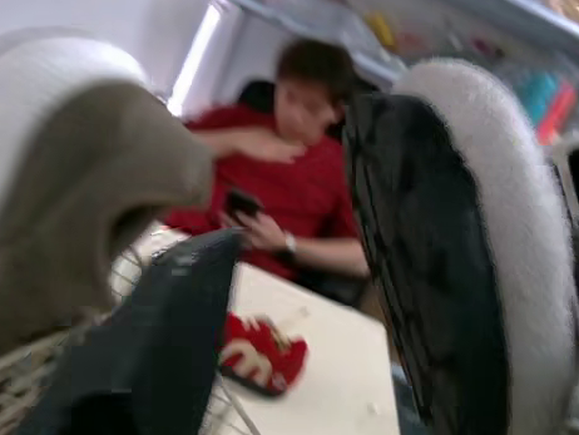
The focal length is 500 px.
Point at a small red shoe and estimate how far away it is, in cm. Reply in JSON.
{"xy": [261, 359], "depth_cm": 50.8}
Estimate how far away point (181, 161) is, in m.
0.22
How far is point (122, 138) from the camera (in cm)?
21.2
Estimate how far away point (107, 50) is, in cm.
24.1
